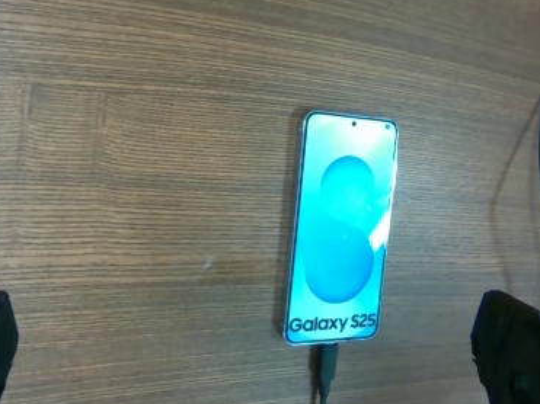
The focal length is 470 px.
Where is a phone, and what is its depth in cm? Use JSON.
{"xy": [345, 186], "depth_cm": 30.1}
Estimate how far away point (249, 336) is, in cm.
28.9
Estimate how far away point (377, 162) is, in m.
0.308
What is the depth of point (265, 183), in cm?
28.9
